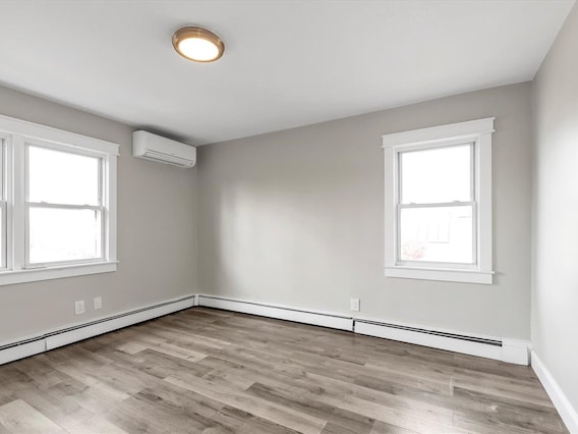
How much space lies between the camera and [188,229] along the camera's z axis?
4619mm

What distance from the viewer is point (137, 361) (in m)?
2.71

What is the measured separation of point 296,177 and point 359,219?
1.01 meters

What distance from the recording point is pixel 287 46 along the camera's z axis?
2.12 m

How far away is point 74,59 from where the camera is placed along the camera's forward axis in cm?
229

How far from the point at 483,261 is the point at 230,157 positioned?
3444 millimetres

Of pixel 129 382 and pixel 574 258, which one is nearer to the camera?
pixel 574 258

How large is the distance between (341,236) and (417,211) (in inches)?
35.1

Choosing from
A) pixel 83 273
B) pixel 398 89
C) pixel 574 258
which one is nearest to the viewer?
pixel 574 258

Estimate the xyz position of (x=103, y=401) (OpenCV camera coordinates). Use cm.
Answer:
(-129, 128, 208)

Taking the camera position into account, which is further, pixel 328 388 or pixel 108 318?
pixel 108 318

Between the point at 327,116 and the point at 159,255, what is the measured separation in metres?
2.92

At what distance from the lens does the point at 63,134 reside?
10.3 ft

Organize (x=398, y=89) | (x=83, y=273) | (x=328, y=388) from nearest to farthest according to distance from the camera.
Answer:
(x=328, y=388) < (x=398, y=89) < (x=83, y=273)

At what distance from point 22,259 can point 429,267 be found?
13.1 feet

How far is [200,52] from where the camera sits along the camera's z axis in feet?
6.97

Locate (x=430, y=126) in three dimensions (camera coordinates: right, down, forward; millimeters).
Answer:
(1457, -924, 2997)

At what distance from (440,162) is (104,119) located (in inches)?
151

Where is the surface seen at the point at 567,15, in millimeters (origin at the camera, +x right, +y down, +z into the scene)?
(1699, -1226, 1768)

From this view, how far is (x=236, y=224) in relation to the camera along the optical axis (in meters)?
4.35

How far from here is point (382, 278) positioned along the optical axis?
325 cm

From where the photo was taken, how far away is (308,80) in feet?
8.62

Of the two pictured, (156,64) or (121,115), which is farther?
(121,115)
